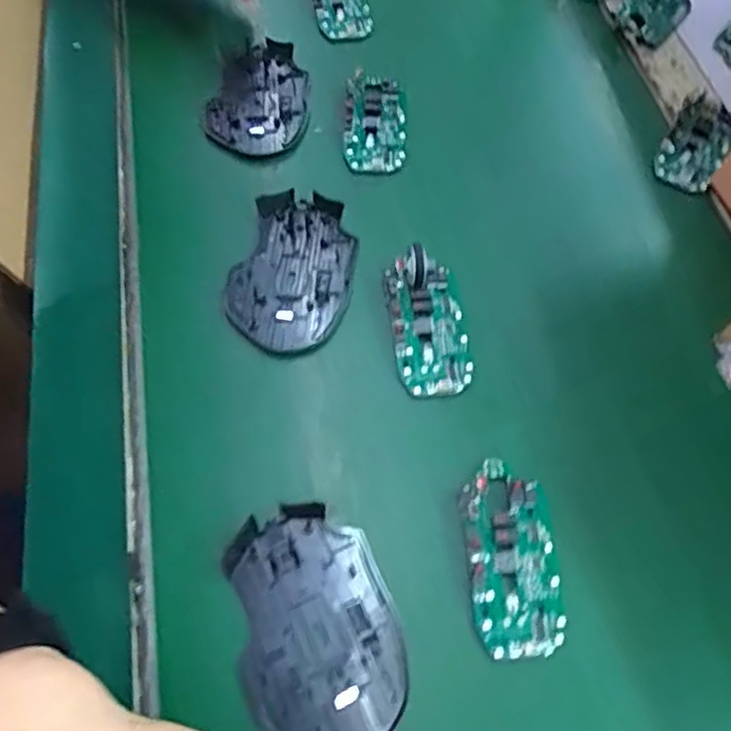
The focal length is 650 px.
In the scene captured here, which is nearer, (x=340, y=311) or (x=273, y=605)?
(x=273, y=605)

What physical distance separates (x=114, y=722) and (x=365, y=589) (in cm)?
14.2

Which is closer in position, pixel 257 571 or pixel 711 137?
pixel 257 571

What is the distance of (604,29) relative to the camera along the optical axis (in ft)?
1.816

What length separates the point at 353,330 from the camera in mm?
400

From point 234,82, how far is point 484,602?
0.394 meters

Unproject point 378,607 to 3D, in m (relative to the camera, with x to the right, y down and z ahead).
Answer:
(0.007, 0.121, 0.322)

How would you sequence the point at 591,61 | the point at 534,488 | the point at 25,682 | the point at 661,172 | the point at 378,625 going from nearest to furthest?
the point at 25,682 → the point at 378,625 → the point at 534,488 → the point at 661,172 → the point at 591,61

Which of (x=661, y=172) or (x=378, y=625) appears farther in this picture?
(x=661, y=172)

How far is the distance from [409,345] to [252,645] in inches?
7.32

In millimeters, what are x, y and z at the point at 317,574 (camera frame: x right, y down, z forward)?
(-24, 106, 328)

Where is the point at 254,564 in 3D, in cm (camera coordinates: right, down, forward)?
(-5.5, 10.0, 32.6)

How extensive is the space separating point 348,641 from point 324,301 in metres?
0.199

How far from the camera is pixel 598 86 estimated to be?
55.0cm

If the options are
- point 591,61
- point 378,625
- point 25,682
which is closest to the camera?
point 25,682

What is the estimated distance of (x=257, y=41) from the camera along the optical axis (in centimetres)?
50.2

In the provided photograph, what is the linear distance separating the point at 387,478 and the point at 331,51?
1.121 feet

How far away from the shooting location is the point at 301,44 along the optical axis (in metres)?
0.512

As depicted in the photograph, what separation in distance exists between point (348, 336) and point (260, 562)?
14.2 centimetres

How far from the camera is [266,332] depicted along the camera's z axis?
39.4cm

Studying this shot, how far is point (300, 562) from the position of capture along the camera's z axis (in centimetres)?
33.0

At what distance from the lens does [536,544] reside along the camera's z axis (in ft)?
1.108

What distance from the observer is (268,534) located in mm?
333
